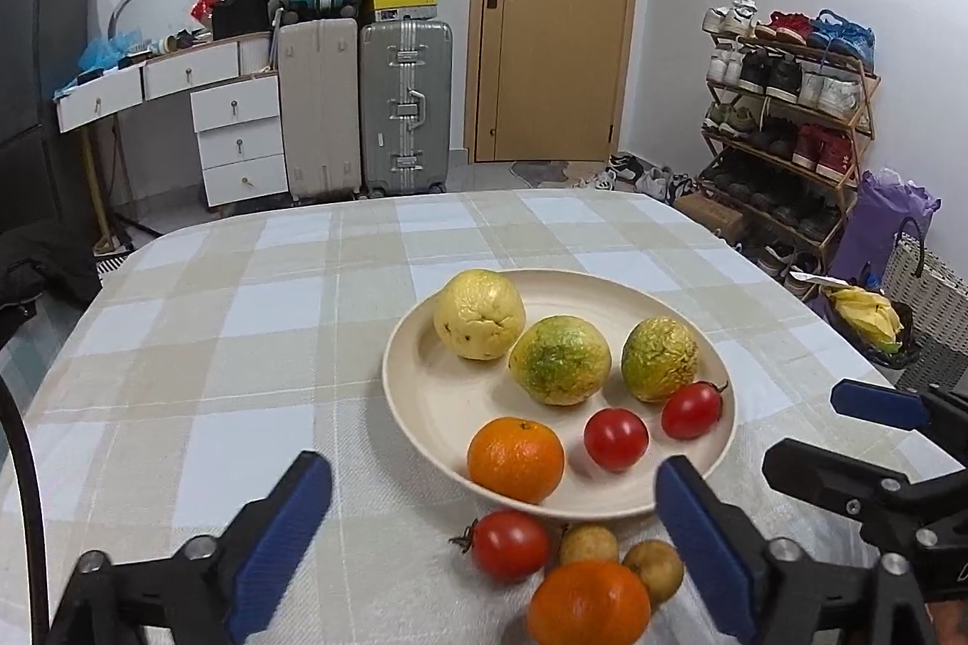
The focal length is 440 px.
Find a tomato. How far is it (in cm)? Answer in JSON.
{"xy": [616, 436], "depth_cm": 19.1}
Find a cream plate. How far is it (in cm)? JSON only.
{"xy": [442, 398], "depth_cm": 23.8}
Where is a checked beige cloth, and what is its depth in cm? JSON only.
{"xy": [232, 349], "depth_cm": 26.2}
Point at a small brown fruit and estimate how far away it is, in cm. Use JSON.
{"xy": [656, 561], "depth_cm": 14.2}
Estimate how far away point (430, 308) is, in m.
0.273
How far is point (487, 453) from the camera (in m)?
0.170
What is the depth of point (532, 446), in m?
0.172
